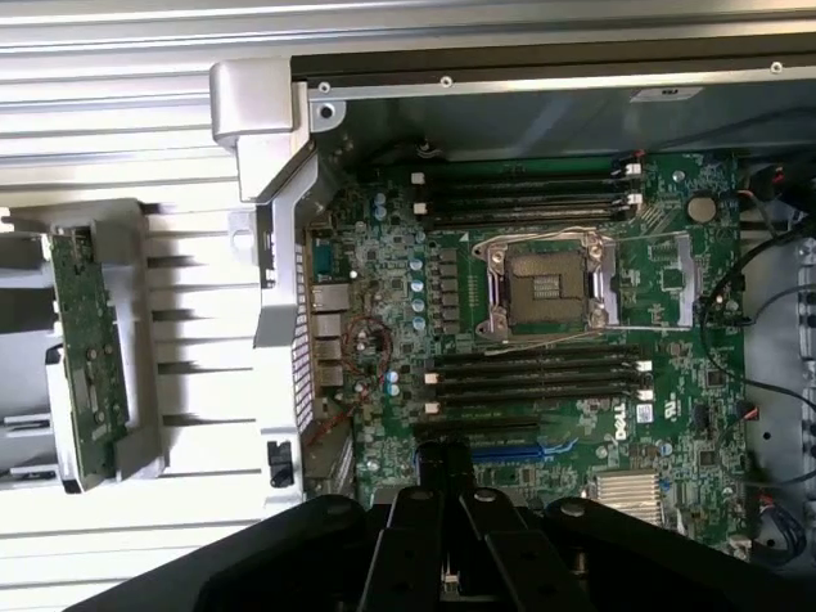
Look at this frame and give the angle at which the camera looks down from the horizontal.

88°

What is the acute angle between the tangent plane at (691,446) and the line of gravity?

89°

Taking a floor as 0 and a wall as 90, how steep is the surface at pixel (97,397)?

85°

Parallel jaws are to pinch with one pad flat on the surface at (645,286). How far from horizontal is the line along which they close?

88°

